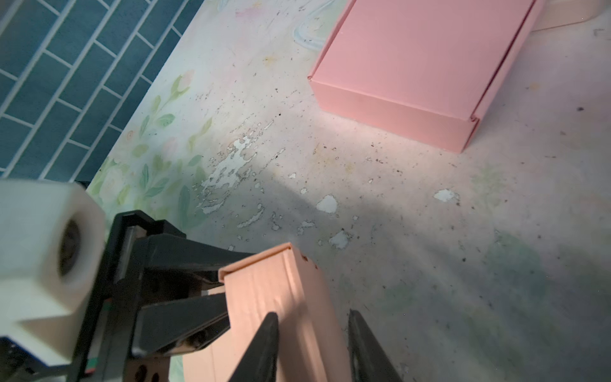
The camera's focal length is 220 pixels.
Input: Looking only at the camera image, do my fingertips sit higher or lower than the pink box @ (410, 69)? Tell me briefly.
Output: The fingertips are lower in the camera image.
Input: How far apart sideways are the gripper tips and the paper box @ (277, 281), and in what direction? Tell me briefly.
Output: Close to 1.5 cm to the left.
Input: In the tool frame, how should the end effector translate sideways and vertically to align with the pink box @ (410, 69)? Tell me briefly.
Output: Move 8.3 cm to the right and 9.7 cm up.
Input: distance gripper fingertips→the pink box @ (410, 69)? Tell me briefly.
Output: 18.7 cm.
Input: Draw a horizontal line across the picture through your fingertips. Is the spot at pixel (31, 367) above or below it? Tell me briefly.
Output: The spot at pixel (31, 367) appears below the fingertips in the picture.
